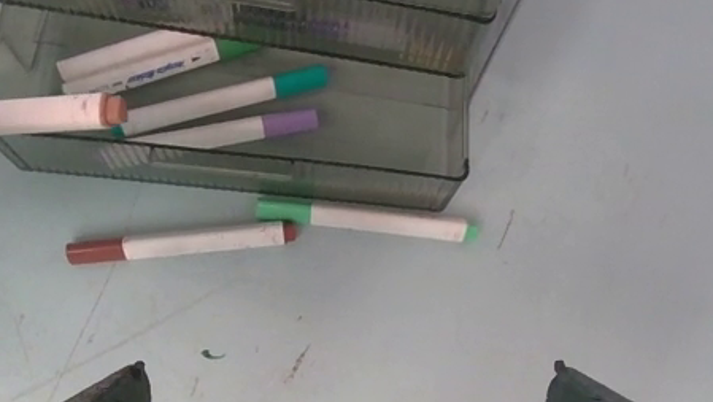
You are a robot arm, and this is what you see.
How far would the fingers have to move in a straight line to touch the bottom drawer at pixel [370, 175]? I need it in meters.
0.209
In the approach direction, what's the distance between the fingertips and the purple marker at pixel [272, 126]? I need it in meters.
0.230
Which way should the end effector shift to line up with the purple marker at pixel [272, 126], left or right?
left
